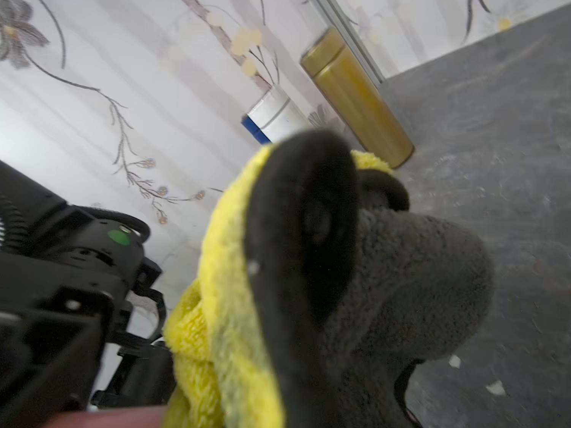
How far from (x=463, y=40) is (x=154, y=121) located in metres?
0.669

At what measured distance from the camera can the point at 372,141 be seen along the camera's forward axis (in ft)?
1.295

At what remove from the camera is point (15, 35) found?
1.493 feet

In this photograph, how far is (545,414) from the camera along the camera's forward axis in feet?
0.544

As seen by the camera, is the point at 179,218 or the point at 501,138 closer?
the point at 501,138

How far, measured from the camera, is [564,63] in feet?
0.996

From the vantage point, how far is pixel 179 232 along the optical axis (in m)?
0.622

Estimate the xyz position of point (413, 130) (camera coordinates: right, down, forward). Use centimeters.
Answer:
(22.3, -13.6, 44.8)

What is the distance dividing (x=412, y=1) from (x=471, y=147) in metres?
0.404

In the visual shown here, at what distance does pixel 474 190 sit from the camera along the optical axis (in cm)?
29.3

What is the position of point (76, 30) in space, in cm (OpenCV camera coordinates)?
(-41.0, -33.4, 48.5)

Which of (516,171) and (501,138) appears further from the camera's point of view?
(501,138)

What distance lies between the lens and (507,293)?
0.706 ft

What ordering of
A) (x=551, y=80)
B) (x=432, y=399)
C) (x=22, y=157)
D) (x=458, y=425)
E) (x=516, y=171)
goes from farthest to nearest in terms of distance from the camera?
(x=22, y=157)
(x=551, y=80)
(x=516, y=171)
(x=432, y=399)
(x=458, y=425)

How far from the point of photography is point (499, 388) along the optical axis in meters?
0.187

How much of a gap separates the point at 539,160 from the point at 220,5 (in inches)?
25.09

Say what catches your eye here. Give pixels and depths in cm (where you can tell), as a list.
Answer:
- thermos (360, 100): 35.9 cm
- cloth (212, 301)

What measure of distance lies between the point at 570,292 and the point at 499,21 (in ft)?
1.613
